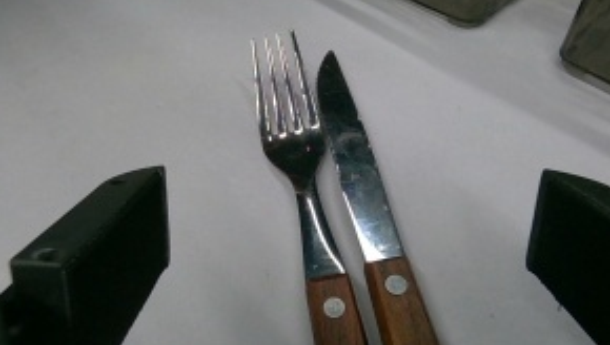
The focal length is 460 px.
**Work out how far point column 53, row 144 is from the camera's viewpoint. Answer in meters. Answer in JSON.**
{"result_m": 0.186}

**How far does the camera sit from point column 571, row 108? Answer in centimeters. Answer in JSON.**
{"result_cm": 17.5}

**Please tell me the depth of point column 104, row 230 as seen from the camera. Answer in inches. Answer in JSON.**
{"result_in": 2.7}

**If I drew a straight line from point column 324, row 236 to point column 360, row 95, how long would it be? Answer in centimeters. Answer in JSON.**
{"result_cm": 7.1}

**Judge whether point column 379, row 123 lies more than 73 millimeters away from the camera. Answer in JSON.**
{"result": true}

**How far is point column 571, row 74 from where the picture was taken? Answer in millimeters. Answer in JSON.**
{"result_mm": 187}

